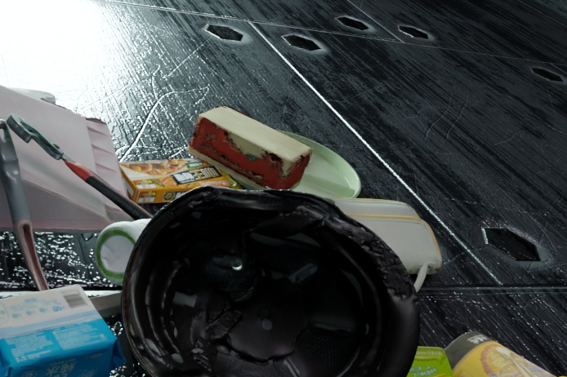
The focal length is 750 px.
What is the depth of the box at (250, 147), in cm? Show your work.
Endpoints: (195, 121), (303, 174)
Physical size: about 17.8 cm
Apparent size = sqrt((303 - 195)^2 + (174 - 121)^2) = 120 px
Distance = focal length * physical size / apparent size = 750 * 17.8 / 120 = 111.2 cm
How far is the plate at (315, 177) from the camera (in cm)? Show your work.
Endpoints: (231, 176), (360, 191)
Physical size: about 20.7 cm
Apparent size = sqrt((360 - 231)^2 + (191 - 176)^2) = 130 px
Distance = focal length * physical size / apparent size = 750 * 20.7 / 130 = 119.4 cm
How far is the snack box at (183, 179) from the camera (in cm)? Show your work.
Endpoints: (128, 189), (237, 183)
Physical size: about 15.8 cm
Apparent size = sqrt((237 - 128)^2 + (189 - 183)^2) = 109 px
Distance = focal length * physical size / apparent size = 750 * 15.8 / 109 = 108.7 cm
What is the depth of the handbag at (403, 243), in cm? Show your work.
Endpoints: (335, 198), (419, 290)
Physical size: about 16.9 cm
Apparent size = sqrt((419 - 335)^2 + (290 - 198)^2) = 125 px
Distance = focal length * physical size / apparent size = 750 * 16.9 / 125 = 101.4 cm
